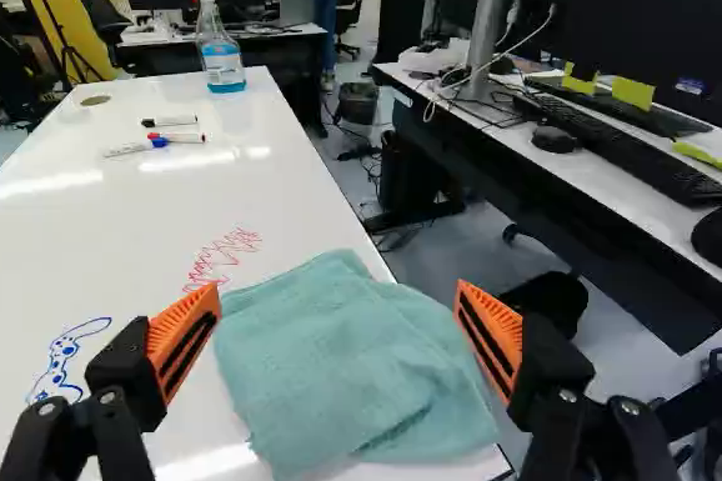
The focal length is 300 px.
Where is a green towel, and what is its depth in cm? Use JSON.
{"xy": [347, 364], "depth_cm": 25.0}
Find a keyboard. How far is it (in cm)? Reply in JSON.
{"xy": [628, 145], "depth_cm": 55.9}
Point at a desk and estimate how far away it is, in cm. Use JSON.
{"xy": [422, 91], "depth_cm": 85.7}
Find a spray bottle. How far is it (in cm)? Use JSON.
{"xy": [224, 63], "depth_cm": 81.4}
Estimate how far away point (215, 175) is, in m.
0.53
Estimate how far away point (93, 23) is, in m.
2.29
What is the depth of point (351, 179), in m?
1.97
